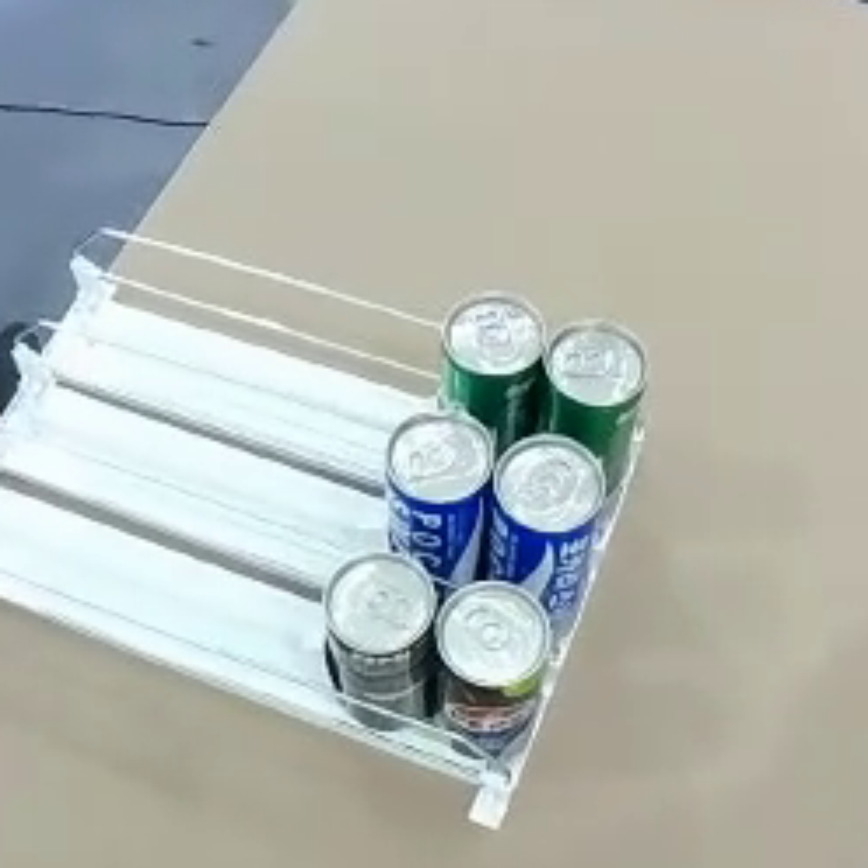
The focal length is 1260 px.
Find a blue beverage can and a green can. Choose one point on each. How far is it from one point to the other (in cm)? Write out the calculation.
Blue beverage can: pixel (439, 449), depth ≈ 58.6 cm
Green can: pixel (495, 334), depth ≈ 61.3 cm
Difference across the image ≈ 6.8 cm
Depth difference = 61.3 - 58.6 = 2.7 cm
Distance = √(difference across the image² + depth difference²) = √(6.8² + 2.7²) = 7.3 cm
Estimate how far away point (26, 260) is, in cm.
204.0
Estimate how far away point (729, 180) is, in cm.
83.1
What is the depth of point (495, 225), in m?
0.82
